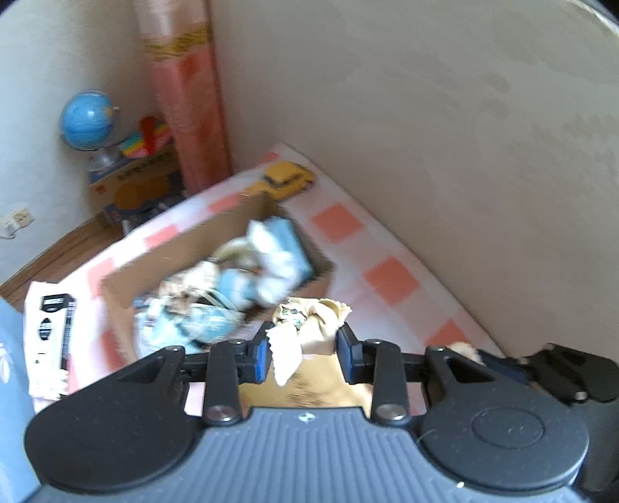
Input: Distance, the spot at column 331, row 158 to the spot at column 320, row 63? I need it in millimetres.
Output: roughly 151 millimetres
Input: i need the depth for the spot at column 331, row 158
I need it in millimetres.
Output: roughly 431 millimetres
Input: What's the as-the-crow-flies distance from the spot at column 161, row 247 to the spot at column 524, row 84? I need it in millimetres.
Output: roughly 386 millimetres
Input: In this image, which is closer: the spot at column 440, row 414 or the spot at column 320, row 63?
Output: the spot at column 440, row 414
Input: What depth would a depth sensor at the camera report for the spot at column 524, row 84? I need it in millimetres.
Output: roughly 148 millimetres
